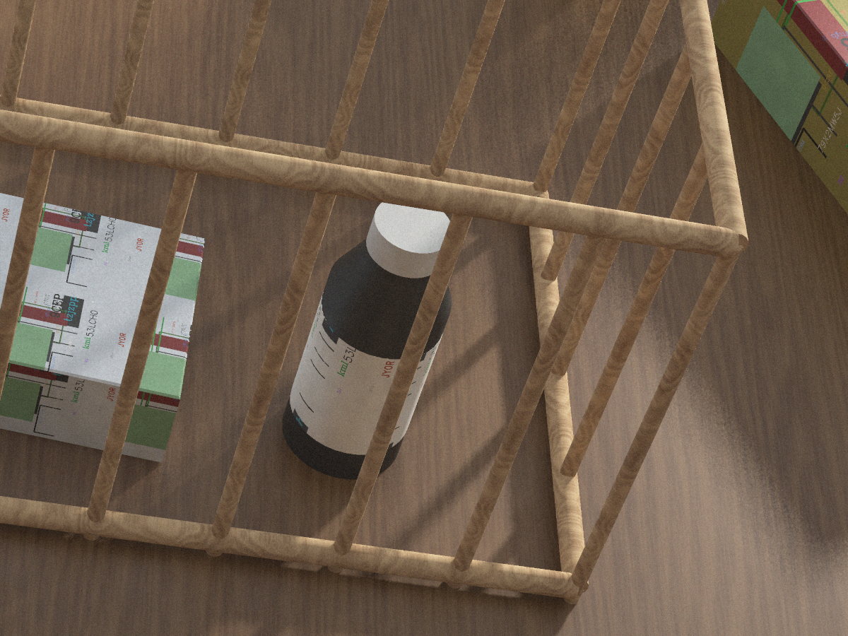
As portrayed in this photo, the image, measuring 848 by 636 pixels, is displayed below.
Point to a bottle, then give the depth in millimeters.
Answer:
(365,342), 1054 millimeters

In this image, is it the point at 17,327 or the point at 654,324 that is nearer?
the point at 17,327

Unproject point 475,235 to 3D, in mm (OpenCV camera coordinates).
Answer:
(23, -36, 1224)

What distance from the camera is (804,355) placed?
122.4 cm

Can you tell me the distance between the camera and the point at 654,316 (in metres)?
1.217

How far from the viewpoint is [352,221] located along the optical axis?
47.67 inches

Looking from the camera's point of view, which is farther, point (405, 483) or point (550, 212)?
point (405, 483)

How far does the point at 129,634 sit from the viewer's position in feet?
3.367

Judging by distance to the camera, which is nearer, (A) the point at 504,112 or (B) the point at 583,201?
(B) the point at 583,201

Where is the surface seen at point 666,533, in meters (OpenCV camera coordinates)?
(0.097, 0.086, 1.129)

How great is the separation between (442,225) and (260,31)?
16.6cm

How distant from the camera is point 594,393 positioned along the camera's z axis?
1.091m

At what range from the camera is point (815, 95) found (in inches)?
51.29

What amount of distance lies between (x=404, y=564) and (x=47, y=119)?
252 mm

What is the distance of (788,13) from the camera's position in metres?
1.310

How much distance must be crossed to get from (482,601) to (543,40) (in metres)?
0.349

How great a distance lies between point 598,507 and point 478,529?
8.9cm

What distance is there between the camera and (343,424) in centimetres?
108.4
